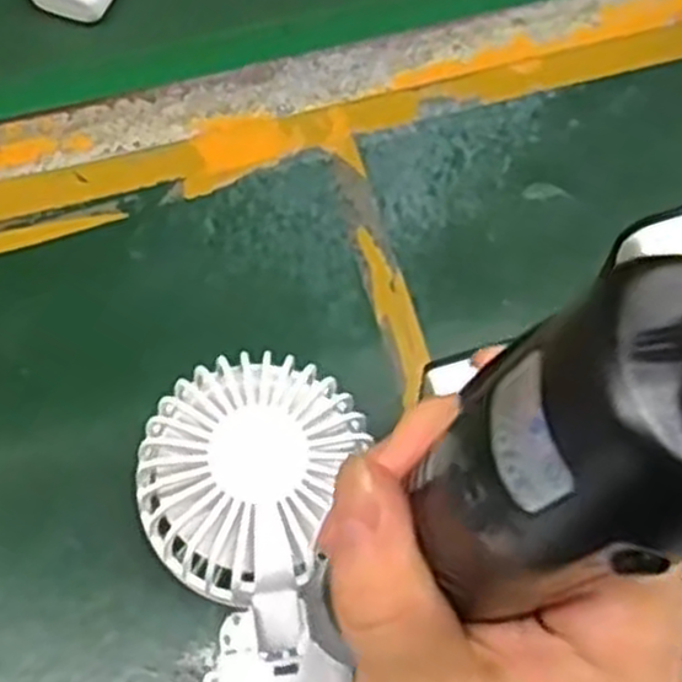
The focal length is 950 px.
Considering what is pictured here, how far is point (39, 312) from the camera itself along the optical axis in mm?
422

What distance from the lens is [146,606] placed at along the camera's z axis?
374mm

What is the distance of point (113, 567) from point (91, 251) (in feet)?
0.47

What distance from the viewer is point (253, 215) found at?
44.6 centimetres

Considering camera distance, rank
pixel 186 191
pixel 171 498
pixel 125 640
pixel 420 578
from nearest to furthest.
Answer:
pixel 420 578, pixel 171 498, pixel 125 640, pixel 186 191

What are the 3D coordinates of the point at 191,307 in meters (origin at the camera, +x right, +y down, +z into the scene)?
(-0.068, -0.015, 0.426)

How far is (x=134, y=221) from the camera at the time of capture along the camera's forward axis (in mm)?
444

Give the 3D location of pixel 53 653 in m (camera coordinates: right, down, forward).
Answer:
(-0.111, 0.119, 0.372)

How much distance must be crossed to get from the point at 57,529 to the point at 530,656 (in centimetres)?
24.1

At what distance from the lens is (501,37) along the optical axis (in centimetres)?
48.8

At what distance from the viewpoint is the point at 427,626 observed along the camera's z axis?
0.20m

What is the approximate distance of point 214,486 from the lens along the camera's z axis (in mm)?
334

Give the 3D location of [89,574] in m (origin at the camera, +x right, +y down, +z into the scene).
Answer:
(-0.100, 0.091, 0.380)

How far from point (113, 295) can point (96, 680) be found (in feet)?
0.52

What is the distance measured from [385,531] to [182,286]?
0.841 feet

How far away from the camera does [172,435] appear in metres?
0.34

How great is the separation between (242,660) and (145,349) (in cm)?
14.6

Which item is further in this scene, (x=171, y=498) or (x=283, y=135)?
(x=283, y=135)

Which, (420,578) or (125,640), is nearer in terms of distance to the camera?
(420,578)

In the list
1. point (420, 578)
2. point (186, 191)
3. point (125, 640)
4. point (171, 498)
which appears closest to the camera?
point (420, 578)

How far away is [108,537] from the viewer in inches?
15.14
